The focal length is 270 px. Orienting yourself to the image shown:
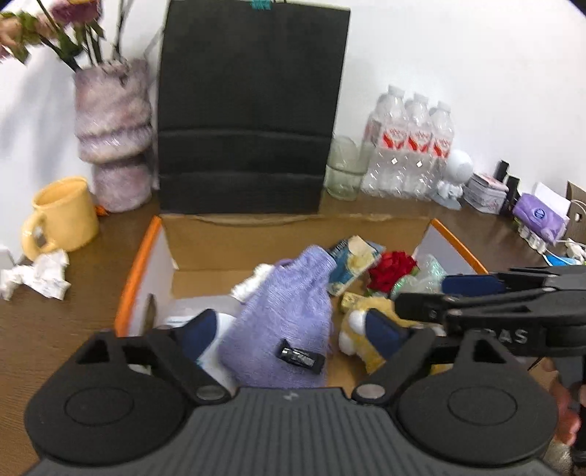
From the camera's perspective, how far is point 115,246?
0.317 metres

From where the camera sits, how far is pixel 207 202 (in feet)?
1.309

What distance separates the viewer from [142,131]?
340 millimetres

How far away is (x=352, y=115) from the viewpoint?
1.577ft

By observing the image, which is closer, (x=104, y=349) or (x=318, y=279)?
(x=104, y=349)

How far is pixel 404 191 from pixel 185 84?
18.54 inches

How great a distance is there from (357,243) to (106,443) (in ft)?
0.948

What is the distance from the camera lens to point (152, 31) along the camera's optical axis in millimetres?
311

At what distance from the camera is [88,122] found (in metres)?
0.279

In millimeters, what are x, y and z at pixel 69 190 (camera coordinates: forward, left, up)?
(305, 335, 82)

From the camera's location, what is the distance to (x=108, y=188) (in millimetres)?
357

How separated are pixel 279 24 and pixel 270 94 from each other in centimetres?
10.5

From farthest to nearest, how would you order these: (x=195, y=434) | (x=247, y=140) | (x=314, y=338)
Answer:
(x=247, y=140) > (x=314, y=338) > (x=195, y=434)

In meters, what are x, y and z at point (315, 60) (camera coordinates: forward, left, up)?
(0.309, -0.032, 0.251)

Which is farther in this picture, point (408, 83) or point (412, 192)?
point (412, 192)

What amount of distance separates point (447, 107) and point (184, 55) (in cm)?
49.9

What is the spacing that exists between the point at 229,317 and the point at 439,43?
24.60 inches

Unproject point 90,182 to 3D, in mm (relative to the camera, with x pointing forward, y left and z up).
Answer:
(423, 398, 125)

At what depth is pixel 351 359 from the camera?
22.9cm

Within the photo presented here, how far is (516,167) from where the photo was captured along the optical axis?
24.17 inches

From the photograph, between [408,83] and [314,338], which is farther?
[408,83]

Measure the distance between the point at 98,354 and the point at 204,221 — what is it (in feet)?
0.670

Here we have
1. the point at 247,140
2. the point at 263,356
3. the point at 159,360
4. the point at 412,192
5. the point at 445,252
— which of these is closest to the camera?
the point at 159,360
